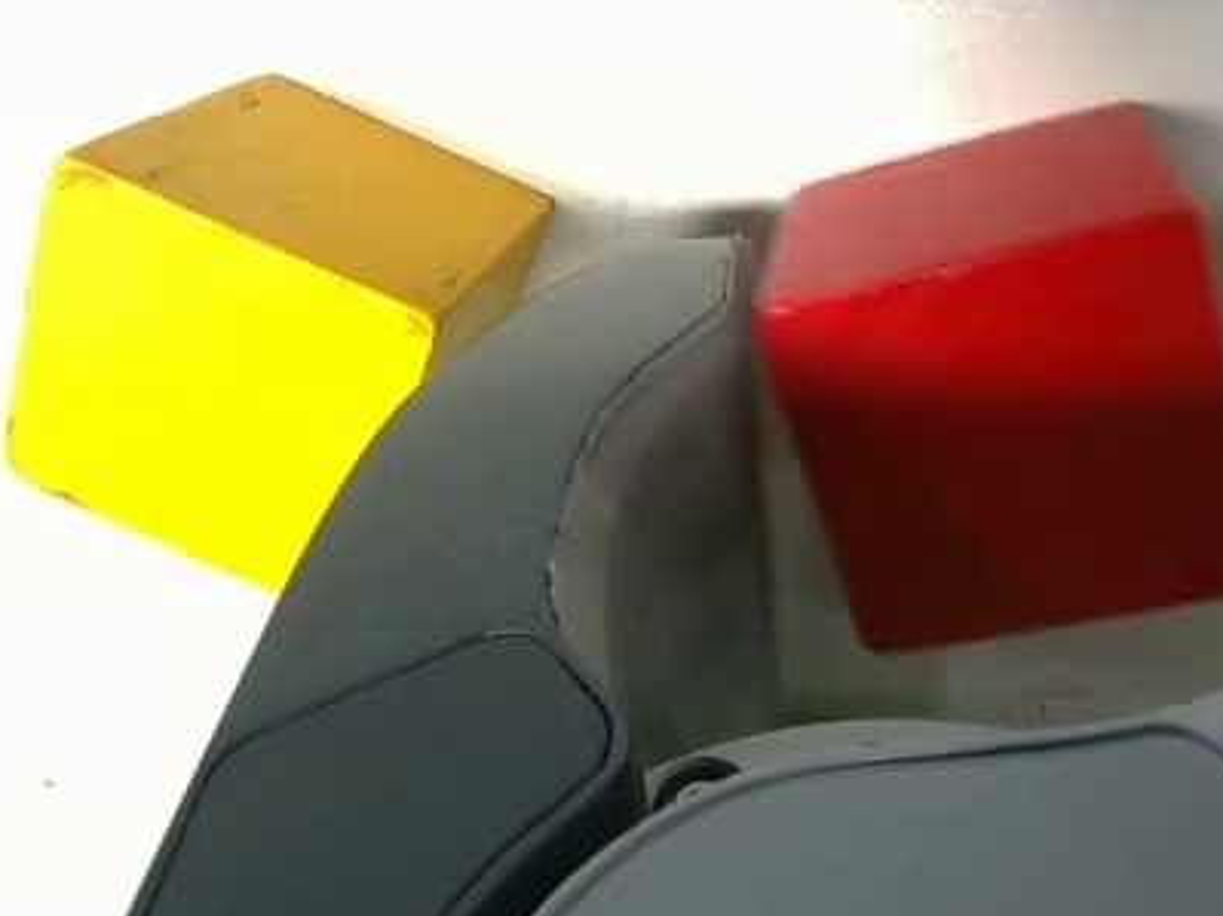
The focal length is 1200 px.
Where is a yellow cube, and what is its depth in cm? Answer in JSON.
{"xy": [228, 320], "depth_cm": 11.7}
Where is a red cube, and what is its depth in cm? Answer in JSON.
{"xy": [1016, 390], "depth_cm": 10.7}
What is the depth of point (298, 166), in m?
0.13
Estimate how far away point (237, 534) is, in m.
0.13
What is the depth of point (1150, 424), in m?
0.11
